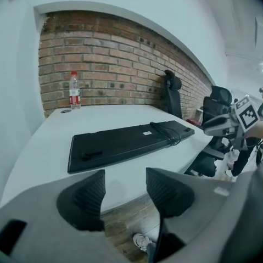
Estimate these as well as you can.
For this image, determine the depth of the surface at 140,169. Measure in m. 0.171 m.
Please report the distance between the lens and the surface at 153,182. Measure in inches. 3.0 in.
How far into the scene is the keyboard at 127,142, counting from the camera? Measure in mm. 217 mm.
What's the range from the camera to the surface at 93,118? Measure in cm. 36.1 cm.
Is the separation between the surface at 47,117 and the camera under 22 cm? No.
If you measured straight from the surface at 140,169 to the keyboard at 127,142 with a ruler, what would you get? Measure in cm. 7.7 cm.
